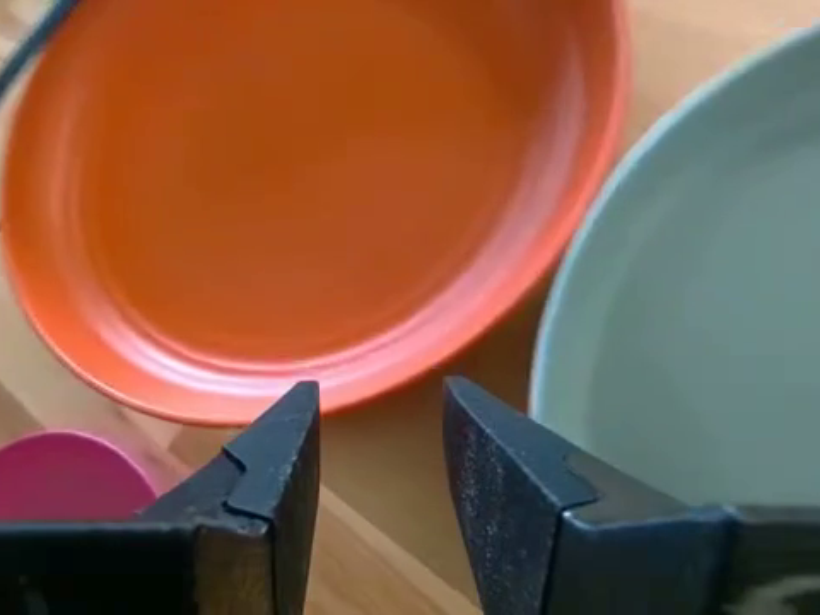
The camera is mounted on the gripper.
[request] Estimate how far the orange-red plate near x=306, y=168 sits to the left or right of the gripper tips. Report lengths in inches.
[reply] Should be 0.7 inches left.
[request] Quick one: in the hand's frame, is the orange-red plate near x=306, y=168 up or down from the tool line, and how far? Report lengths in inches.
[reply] It's 1.3 inches up.
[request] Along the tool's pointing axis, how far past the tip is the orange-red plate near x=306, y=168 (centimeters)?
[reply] That'd be 10.2 centimeters.
